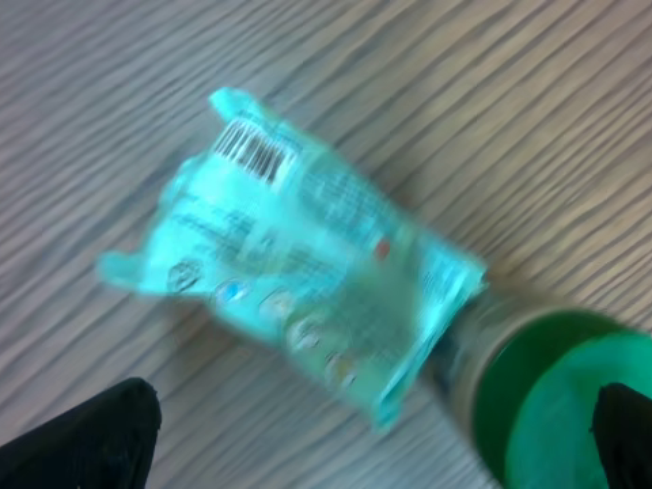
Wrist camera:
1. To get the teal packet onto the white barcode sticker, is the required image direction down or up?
up
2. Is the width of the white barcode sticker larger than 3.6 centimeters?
nope
